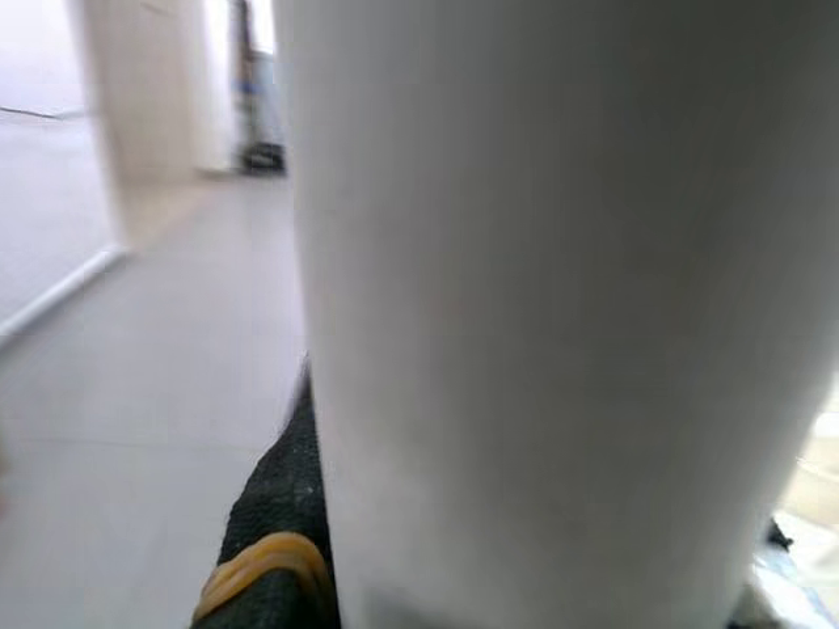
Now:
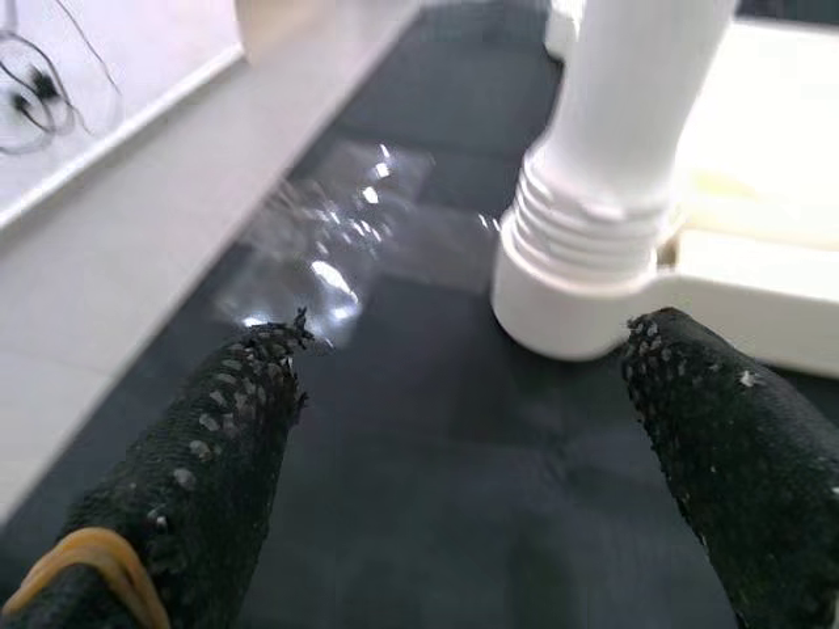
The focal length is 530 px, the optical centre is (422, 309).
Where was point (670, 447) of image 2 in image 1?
on the gripper
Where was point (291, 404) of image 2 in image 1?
on the gripper
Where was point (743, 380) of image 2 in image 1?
on the gripper
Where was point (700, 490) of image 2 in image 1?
on the gripper
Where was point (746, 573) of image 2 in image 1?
on the gripper
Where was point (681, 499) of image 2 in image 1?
on the gripper
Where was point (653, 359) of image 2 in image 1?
on the gripper
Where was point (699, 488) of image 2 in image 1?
on the gripper
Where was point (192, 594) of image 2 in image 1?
on the gripper
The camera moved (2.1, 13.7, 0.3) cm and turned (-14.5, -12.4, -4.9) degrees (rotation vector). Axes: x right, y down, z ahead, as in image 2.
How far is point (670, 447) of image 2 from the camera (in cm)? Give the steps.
Same point in image 1: it moves with the camera, so can't triangulate
Depth ≈ 8.4 cm
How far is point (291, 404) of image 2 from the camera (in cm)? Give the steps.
Same point in image 1: it moves with the camera, so can't triangulate
Depth ≈ 9.0 cm
